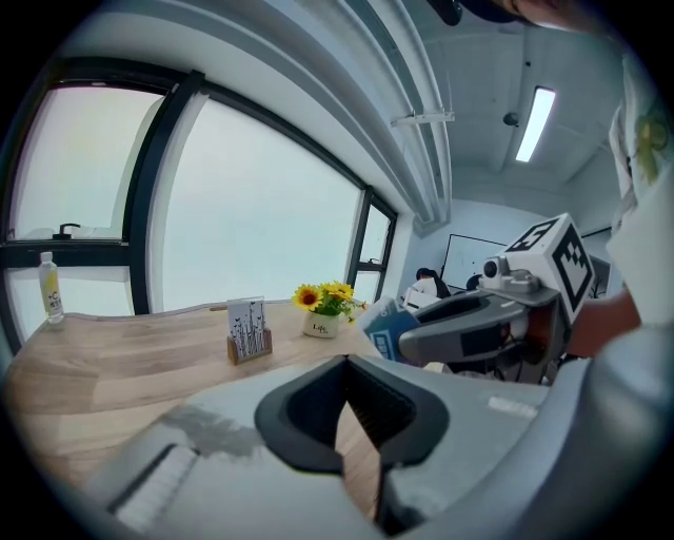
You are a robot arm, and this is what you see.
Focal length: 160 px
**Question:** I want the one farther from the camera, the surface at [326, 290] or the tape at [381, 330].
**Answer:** The surface at [326, 290]

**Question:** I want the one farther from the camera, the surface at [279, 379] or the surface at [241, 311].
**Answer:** The surface at [241, 311]

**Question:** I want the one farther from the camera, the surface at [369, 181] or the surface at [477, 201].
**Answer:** The surface at [477, 201]

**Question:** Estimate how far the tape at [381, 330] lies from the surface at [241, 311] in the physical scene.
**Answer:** 31.3 centimeters

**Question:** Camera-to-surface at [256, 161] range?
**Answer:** 75.6 centimeters

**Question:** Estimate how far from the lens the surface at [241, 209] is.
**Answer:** 77.9 centimeters

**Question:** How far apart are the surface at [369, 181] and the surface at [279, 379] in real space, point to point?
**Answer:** 168.0 centimeters

